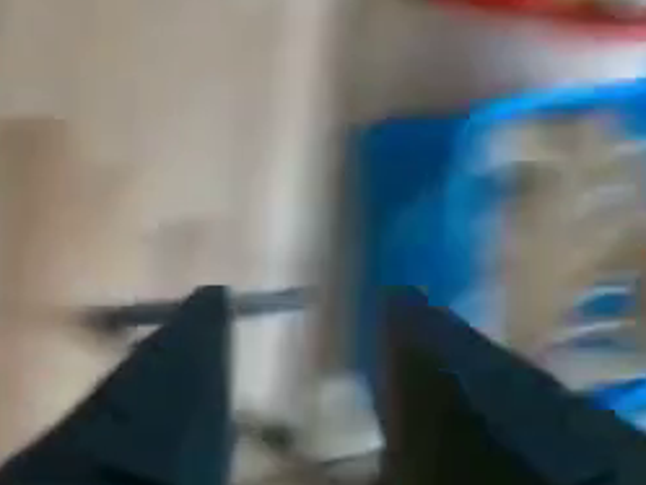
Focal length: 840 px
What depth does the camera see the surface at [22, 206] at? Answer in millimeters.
approx. 355 mm

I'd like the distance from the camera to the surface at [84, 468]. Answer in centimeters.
approx. 6.1 cm

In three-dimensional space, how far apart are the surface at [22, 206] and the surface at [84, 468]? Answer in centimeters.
approx. 31.7 cm

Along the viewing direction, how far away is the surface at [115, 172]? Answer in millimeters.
approx. 386 mm

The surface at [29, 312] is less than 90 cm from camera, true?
yes

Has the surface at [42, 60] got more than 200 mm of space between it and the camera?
yes

